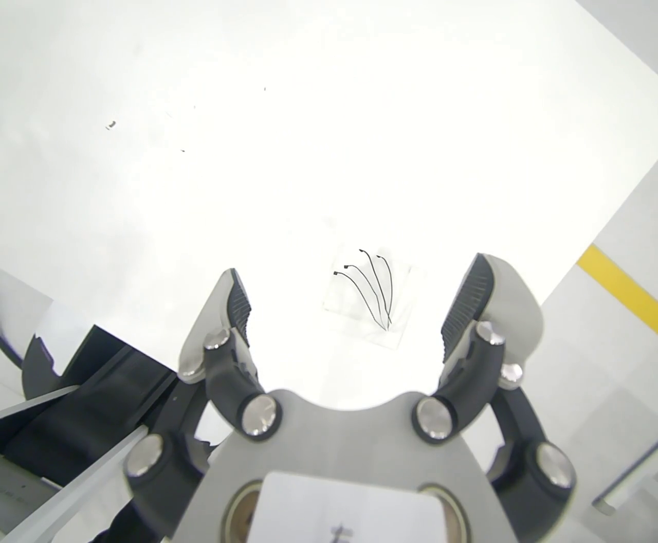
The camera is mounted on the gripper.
Tell me if the spot at pixel (310,447) is farther away than the spot at pixel (555,54). no
Compute the norm of the vector from the spot at pixel (274,279) to the spot at pixel (259,307). Answer in centimetres. 4.0
From this vantage point, how far off is the spot at pixel (321,514)? Answer in centimetres. 4.2
What depth would a depth sensor at the camera report for the spot at pixel (598,342)? Answer in centimetres. 97.0
